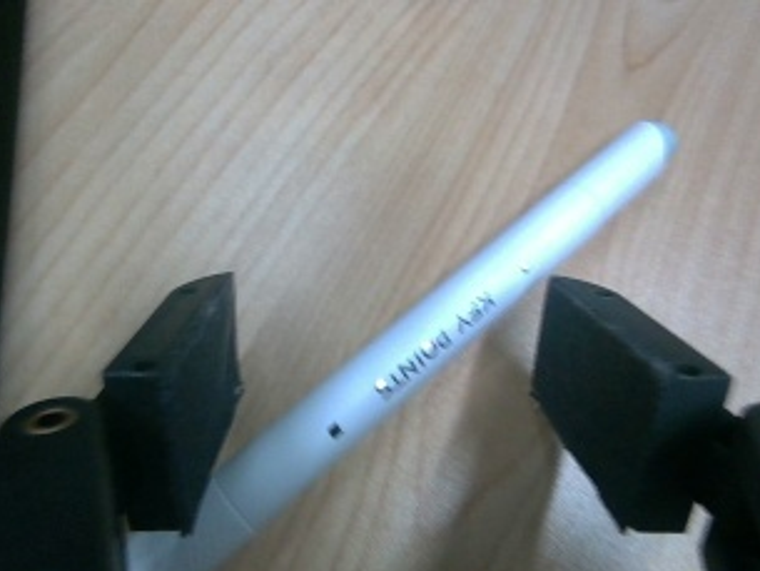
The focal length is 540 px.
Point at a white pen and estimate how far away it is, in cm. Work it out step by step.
Position in the image: (260, 479)
Opposite edges: (379, 334), (420, 385)
Apparent size = √((420 − 379)² + (385 − 334)²) = 65 px
Actual size ≈ 1.2 cm
Depth = focal length × actual size ÷ apparent size = 540 × 1.2 ÷ 65 = 10.0 cm
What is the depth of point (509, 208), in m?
0.123
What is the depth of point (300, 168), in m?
0.127
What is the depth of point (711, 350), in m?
0.110
